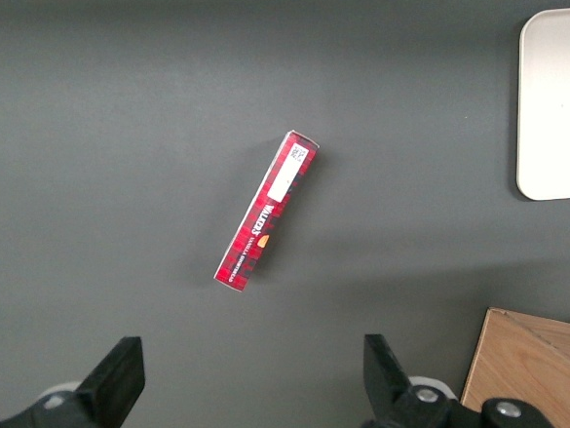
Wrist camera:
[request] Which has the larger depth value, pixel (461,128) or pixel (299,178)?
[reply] The more distant is pixel (461,128).
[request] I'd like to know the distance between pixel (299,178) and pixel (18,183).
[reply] They're about 40.9 centimetres apart.
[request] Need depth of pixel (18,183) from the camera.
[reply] 53.6 centimetres from the camera.
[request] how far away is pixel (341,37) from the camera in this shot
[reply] About 52.0 centimetres.
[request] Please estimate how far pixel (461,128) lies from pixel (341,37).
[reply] About 21.3 centimetres, straight-line.
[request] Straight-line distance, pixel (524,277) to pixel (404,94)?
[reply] It's about 33.4 centimetres.
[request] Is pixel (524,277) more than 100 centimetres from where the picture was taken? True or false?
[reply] false
